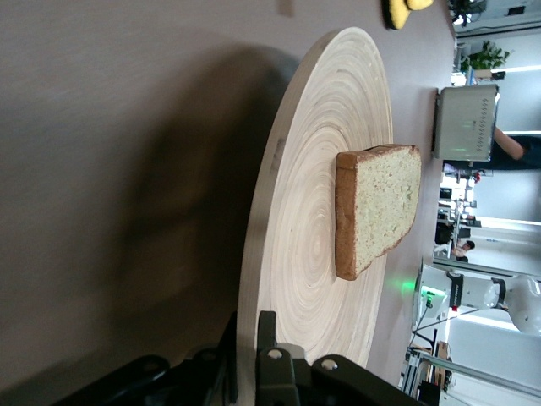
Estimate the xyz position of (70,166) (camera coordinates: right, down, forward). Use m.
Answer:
(-0.071, -0.014, 0.114)

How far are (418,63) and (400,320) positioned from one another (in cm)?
65.3

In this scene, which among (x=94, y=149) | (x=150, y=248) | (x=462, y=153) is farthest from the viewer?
(x=462, y=153)

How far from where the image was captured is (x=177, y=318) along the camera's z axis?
0.539ft

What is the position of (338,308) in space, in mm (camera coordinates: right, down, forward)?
(61, 94, 303)

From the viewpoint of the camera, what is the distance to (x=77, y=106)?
0.113 m

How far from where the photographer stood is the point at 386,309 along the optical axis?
0.688m

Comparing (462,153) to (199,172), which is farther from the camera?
(462,153)

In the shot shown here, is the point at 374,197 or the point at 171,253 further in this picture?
the point at 374,197

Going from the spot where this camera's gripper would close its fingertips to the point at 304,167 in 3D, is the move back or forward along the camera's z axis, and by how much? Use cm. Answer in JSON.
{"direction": "forward", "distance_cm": 4.6}

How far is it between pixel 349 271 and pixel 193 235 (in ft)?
0.547

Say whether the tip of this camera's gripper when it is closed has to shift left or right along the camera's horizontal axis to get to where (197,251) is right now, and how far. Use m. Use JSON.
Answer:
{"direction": "left", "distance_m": 0.029}

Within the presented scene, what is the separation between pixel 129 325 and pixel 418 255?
1.126 m

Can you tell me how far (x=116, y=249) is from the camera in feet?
0.433

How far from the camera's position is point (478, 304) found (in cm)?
113.7

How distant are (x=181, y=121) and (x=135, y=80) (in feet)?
0.092

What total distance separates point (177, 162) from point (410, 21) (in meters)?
0.621

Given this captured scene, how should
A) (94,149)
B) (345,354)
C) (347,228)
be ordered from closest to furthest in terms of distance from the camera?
(94,149), (347,228), (345,354)

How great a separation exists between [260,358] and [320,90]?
149 mm

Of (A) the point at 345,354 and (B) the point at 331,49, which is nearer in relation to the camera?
(B) the point at 331,49

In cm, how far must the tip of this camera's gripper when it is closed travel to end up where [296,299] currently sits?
6.6

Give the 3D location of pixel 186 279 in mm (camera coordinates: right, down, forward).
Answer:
(-44, 37, 167)

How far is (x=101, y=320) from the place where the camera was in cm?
12.9

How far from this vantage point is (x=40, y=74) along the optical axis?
0.338 ft

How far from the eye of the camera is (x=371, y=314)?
1.117 feet

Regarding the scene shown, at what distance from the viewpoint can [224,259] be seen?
0.193 meters

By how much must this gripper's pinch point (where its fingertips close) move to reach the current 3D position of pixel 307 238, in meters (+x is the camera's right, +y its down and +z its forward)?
(0.035, -0.040, 0.070)
